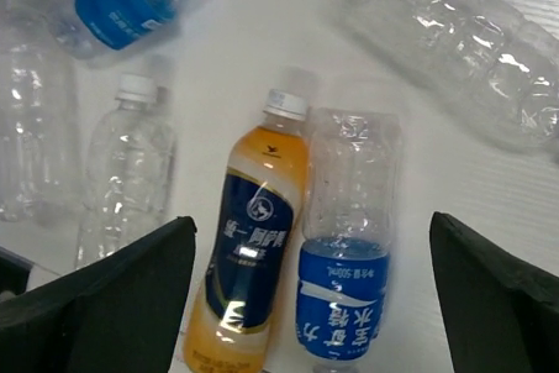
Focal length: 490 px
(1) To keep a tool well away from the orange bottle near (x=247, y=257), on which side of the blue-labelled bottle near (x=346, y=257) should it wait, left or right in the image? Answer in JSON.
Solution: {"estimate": "right"}
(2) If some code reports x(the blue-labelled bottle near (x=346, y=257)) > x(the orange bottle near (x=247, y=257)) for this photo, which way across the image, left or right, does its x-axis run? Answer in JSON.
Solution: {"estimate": "right"}
